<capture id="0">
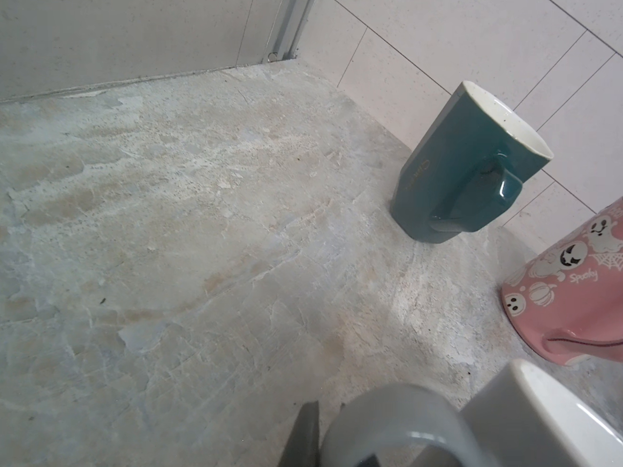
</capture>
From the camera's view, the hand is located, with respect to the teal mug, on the left.
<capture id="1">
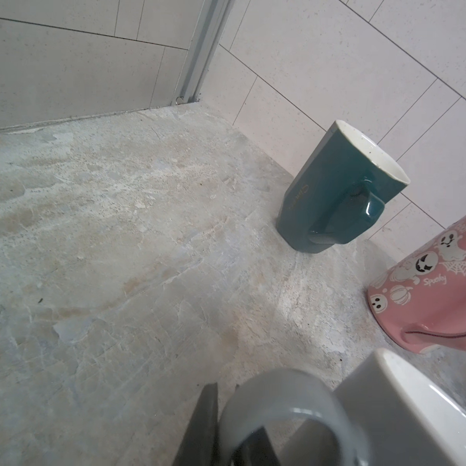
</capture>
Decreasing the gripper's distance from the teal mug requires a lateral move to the right.
